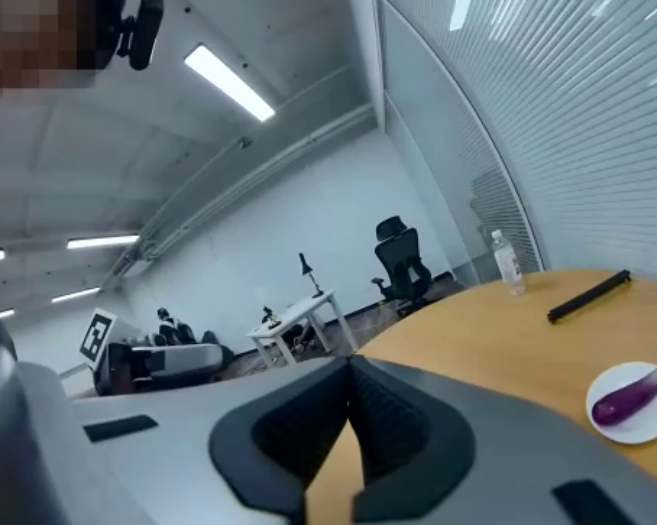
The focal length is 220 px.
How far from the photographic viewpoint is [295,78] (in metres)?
2.552

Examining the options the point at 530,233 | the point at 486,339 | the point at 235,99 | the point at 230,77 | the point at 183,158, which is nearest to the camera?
the point at 486,339

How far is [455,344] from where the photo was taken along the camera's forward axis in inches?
21.11

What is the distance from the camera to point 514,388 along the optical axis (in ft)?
0.979

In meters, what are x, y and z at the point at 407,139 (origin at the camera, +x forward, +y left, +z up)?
(2.033, -0.815, 1.311)

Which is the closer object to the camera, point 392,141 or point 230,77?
point 230,77

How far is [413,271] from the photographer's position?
7.393 ft

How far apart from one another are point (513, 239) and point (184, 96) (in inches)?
139.94

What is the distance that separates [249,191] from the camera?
3.960 metres

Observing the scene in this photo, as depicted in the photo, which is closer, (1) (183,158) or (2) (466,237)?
(2) (466,237)

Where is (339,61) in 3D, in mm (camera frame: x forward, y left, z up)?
(2406, -77, 2816)

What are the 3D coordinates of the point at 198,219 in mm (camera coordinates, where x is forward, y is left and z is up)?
(4014, 2557, 827)

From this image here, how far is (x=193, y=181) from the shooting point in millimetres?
3555

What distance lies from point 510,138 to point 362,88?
2.793m

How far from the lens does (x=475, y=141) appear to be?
85.0 centimetres

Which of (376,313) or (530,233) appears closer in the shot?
(530,233)

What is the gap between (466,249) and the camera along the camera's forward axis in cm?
181.2

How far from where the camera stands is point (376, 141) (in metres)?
3.171

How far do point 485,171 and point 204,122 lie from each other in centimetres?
349.6

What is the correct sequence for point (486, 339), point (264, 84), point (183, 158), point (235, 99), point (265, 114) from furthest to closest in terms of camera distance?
point (183, 158)
point (264, 84)
point (265, 114)
point (235, 99)
point (486, 339)

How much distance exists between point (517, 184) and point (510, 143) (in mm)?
183

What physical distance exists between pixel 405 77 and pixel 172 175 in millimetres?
4032

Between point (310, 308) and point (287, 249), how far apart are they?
6.510 feet
